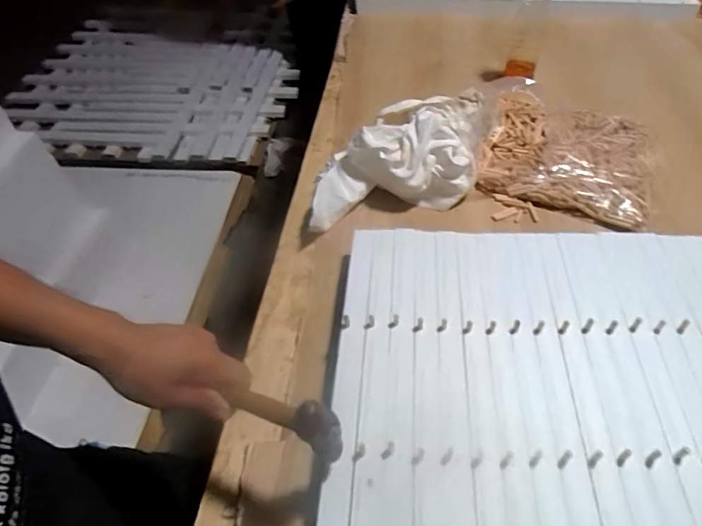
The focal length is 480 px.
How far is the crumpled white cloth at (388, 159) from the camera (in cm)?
70.6
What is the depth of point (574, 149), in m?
0.750
